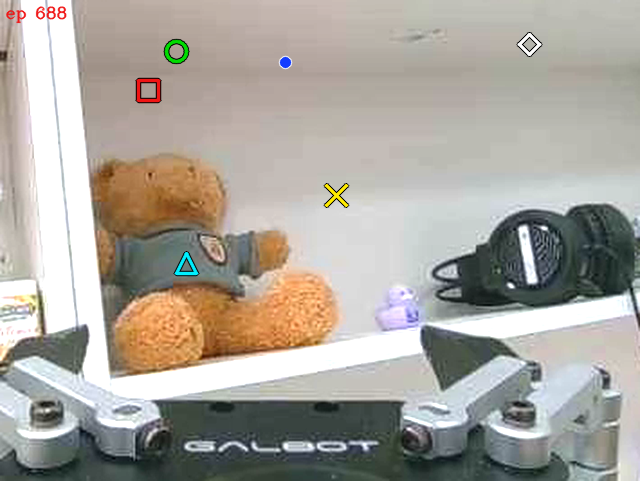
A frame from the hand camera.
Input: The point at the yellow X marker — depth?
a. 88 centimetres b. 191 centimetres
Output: a.
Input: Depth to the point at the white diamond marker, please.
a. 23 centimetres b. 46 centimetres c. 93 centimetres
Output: c.
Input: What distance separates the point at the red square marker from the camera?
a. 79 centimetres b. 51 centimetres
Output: a.
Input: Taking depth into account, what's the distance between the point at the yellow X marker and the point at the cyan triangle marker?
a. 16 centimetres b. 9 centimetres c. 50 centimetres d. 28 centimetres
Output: d.
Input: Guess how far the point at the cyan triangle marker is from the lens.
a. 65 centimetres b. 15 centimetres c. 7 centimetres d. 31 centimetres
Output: a.
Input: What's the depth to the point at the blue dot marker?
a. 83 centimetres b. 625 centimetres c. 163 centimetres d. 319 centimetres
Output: a.
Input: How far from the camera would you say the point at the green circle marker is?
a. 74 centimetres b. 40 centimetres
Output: a.
